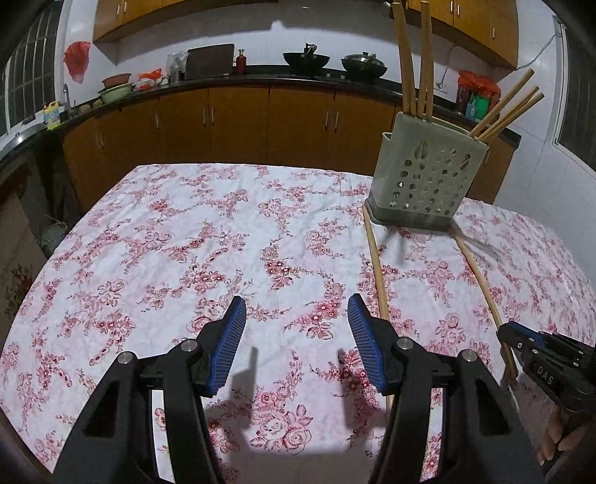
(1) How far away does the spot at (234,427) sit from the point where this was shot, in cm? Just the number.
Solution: 10.6
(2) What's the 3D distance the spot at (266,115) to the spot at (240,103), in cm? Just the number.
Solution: 18.1
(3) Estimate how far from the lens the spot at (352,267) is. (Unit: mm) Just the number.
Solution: 221
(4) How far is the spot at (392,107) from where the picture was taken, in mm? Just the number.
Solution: 1114
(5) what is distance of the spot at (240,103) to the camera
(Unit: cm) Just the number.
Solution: 115.2
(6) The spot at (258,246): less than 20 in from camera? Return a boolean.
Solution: true
